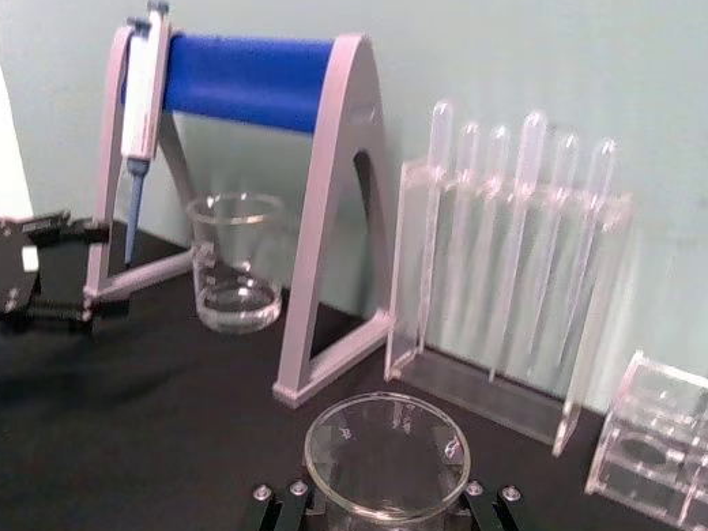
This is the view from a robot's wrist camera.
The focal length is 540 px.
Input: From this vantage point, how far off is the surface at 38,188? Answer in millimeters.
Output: 994
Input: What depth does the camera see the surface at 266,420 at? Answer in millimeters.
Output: 413
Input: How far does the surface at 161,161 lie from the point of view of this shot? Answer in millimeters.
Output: 715
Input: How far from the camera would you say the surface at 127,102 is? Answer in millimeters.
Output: 488
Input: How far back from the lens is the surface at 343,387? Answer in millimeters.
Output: 453
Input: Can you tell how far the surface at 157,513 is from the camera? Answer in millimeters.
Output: 327
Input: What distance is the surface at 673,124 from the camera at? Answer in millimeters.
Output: 349
